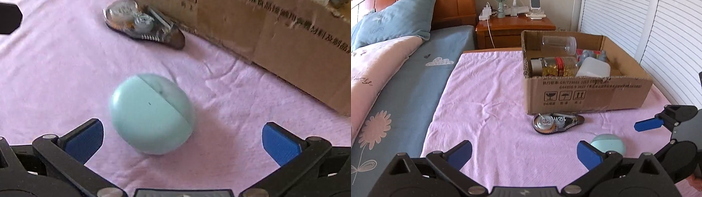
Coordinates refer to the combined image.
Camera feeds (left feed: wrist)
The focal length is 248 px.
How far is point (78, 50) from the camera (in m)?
0.207
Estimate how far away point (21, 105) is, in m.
0.169
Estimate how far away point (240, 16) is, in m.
0.173
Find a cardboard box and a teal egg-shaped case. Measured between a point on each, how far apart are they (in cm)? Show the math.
Cardboard box: at (292, 34), depth ≈ 15.4 cm
Teal egg-shaped case: at (152, 115), depth ≈ 14.9 cm
Offset across the image ≈ 10.5 cm
Depth offset = 15.4 - 14.9 = 0.5 cm
Distance = √(offset across the image² + depth offset²) = √(10.5² + 0.5²) = 10.5 cm
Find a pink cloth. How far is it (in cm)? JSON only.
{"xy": [26, 87], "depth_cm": 18.1}
